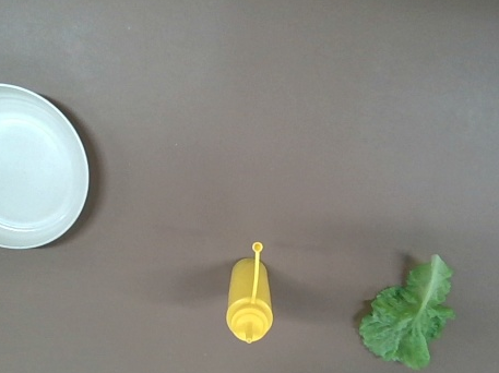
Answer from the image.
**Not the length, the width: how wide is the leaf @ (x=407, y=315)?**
10.0 centimetres

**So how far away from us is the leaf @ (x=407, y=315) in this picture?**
55.9 centimetres

